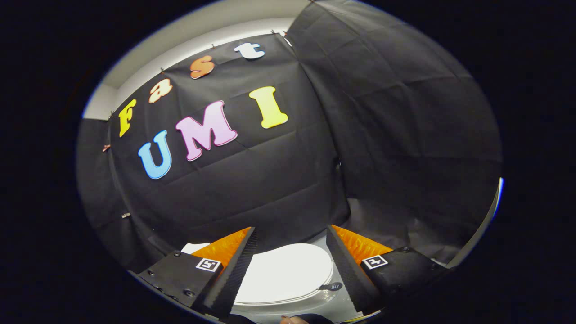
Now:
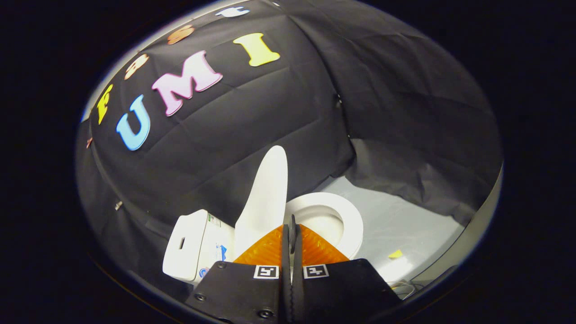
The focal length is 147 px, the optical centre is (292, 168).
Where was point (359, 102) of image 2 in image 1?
[355, 165]
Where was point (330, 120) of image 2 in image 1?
[329, 182]
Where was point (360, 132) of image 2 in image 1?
[356, 192]
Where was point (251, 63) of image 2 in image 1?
[263, 124]
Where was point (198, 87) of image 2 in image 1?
[216, 141]
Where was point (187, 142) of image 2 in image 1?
[202, 187]
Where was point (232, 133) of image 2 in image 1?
[242, 187]
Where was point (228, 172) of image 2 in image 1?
[234, 218]
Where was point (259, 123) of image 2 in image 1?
[266, 182]
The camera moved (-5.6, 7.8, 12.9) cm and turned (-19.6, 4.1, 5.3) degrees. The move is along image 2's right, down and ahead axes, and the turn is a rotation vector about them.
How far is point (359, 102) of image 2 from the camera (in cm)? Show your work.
In image 1: (355, 165)
Lens distortion: too large to triangulate
Depth by eye ≈ 65.6 cm
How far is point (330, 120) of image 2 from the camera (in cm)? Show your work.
In image 1: (329, 182)
Lens distortion: too large to triangulate
Depth by eye ≈ 79.0 cm
